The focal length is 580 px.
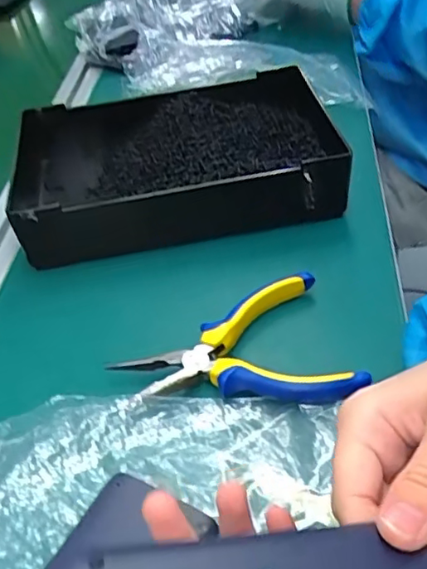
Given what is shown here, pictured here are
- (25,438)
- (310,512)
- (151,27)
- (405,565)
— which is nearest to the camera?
(405,565)

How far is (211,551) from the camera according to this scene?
18.1 cm

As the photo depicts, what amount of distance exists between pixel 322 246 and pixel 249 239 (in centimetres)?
5.7

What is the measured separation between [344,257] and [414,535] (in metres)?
0.289

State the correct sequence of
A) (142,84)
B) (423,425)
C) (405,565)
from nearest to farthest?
1. (405,565)
2. (423,425)
3. (142,84)

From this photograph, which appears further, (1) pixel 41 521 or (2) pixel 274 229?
(2) pixel 274 229

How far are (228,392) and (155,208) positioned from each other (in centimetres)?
15.7

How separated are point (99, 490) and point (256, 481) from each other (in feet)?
0.287

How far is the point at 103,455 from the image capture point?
0.328m

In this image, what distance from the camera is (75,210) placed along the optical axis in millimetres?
424

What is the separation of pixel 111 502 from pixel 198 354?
0.103 m

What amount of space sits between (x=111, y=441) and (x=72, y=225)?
17.3 cm

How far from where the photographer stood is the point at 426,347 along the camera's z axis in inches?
11.38

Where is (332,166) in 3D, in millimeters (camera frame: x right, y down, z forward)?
(86, -86, 428)

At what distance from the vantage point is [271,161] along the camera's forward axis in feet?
1.612

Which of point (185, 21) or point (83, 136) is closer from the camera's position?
point (83, 136)

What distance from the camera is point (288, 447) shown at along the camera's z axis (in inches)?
12.67

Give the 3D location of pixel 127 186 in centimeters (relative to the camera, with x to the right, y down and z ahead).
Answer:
(-7.3, -8.2, 50.0)

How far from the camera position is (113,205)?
1.398 feet

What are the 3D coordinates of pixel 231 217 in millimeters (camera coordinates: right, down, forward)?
(14, -51, 447)

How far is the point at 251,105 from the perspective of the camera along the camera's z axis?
53.6 centimetres

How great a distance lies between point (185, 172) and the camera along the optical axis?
48.5 centimetres

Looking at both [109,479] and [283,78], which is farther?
[283,78]
